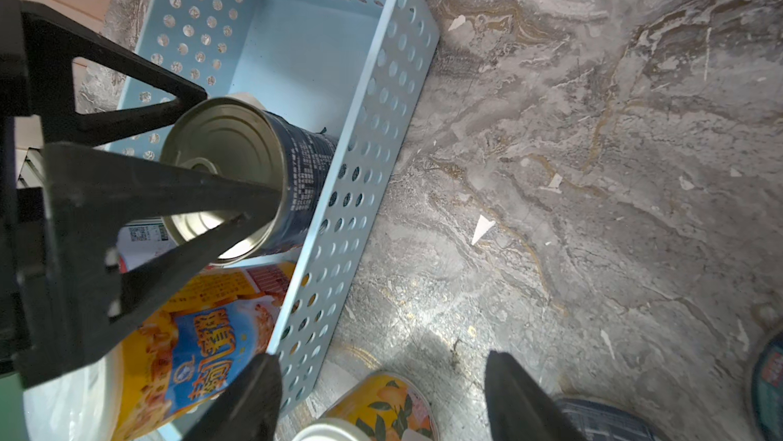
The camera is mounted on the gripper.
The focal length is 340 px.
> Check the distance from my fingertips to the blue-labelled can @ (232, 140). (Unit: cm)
12.2
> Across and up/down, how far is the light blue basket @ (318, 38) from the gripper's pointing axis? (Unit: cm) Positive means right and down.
(-6.0, -5.3)
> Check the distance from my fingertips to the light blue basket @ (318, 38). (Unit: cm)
26.0
